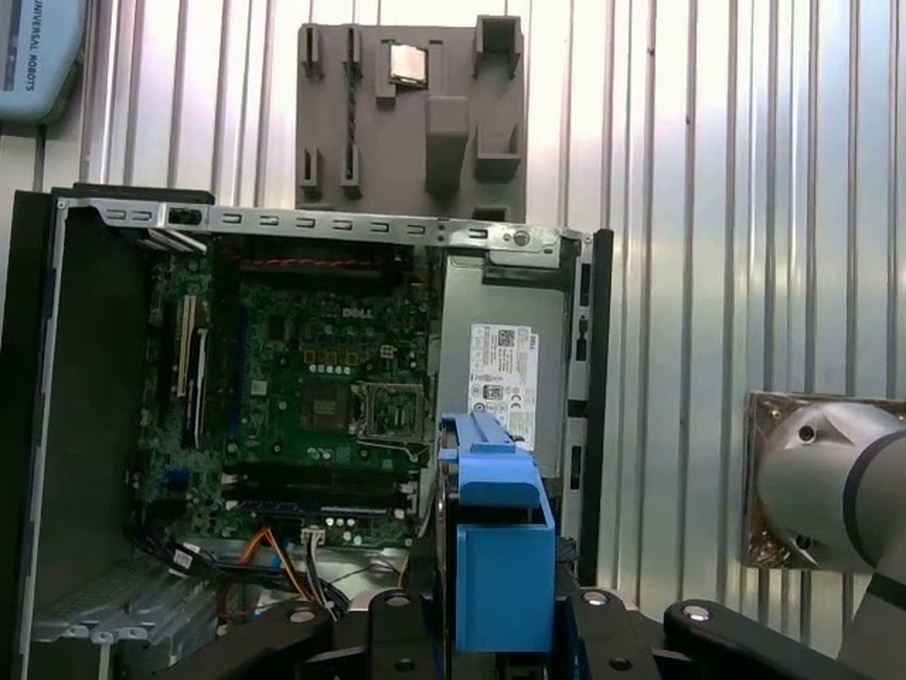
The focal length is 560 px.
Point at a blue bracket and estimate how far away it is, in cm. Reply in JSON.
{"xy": [504, 551], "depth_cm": 11.7}
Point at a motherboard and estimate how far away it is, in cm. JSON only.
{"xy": [288, 403], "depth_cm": 48.5}
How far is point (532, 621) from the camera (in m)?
0.12
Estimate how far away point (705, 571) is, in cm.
51.4
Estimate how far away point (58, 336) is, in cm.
33.6
